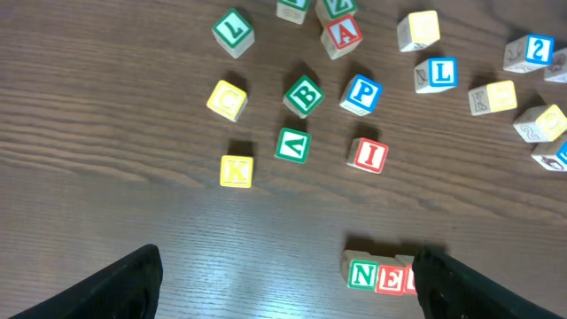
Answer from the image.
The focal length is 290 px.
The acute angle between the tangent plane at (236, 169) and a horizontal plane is 1°.
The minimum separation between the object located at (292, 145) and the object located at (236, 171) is 0.023 m.
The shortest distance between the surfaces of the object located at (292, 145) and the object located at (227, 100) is 0.044 m.
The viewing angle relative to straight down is 4°.
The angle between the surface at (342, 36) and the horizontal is 1°.
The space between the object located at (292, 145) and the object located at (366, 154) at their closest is 0.046 m.
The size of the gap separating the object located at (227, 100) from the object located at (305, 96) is 0.037 m.
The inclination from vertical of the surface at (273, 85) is 90°.
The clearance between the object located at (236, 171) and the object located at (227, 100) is 0.033 m.
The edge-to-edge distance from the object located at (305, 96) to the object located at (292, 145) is 0.014 m.
